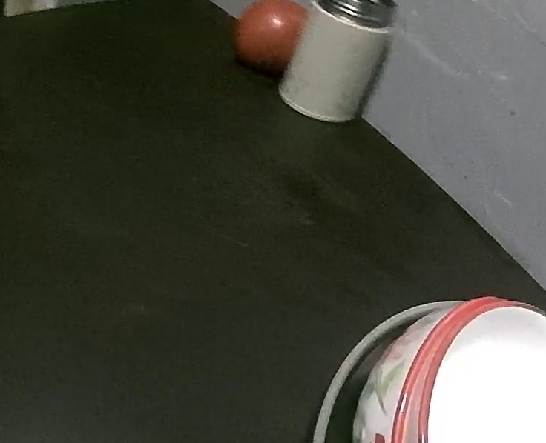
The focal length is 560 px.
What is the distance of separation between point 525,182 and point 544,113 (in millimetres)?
54

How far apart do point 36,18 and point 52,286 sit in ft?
1.056

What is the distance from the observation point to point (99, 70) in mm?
422

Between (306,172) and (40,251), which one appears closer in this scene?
(40,251)

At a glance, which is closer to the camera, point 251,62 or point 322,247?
point 322,247

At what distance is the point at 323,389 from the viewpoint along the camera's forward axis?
0.877 feet

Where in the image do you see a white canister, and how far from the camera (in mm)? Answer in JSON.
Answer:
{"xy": [337, 56], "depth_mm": 407}

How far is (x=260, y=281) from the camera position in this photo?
0.307 m

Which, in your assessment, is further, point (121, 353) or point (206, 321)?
point (206, 321)

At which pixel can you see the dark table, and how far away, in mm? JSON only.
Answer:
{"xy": [51, 271], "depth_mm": 277}

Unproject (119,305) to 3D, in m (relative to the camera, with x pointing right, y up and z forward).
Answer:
(-0.079, -0.041, 0.273)

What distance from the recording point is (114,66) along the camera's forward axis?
43.0cm

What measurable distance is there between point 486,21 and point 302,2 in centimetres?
18.9

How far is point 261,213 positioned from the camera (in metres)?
0.346

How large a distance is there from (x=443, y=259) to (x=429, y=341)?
9.19 inches

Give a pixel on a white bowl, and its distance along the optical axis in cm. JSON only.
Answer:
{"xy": [519, 412], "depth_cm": 14.5}

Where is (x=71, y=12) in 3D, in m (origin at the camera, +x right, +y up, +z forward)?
(-0.195, 0.211, 0.485)

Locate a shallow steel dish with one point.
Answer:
[349, 373]

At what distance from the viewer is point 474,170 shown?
15.85 inches

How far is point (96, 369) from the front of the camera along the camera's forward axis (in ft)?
0.803

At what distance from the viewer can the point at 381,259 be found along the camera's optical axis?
0.345 metres
